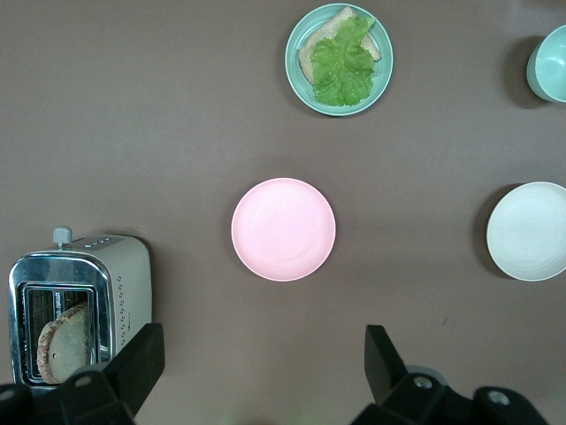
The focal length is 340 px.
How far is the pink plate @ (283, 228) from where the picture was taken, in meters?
approx. 0.675 meters

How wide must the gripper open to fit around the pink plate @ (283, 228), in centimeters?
approx. 20.0 centimeters

